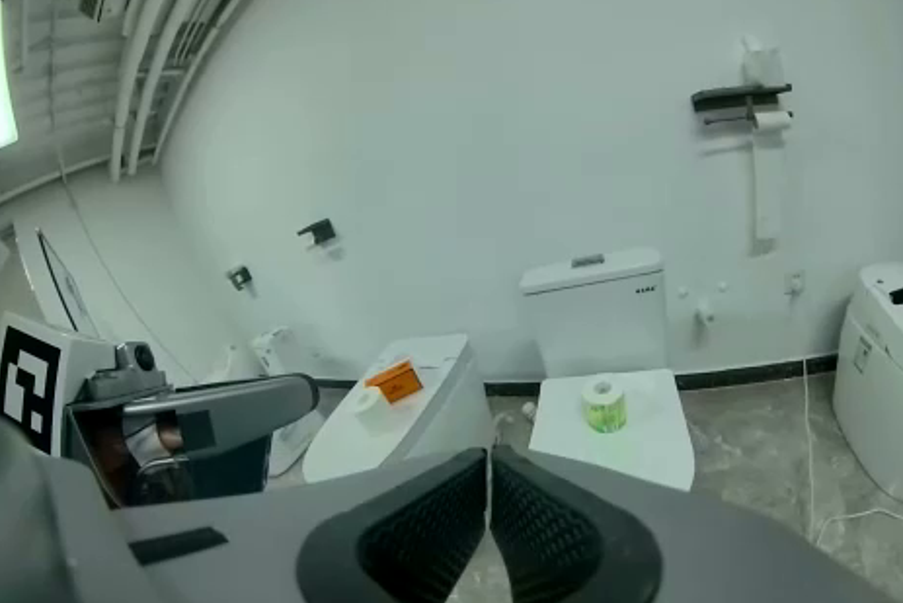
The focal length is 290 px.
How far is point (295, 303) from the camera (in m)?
1.766
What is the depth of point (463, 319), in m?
1.340
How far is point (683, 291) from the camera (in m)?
0.945
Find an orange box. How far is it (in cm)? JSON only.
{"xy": [398, 381], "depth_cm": 85.7}
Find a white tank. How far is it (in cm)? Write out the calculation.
Position in the image: (593, 309)
Edge pixels: (527, 319), (663, 307)
Apparent size = sqrt((663 - 527)**2 + (319 - 307)**2) = 137 px
True size ~ 35.5 cm
Depth = focal length * true size / apparent size = 290 * 35.5 / 137 = 75.1 cm
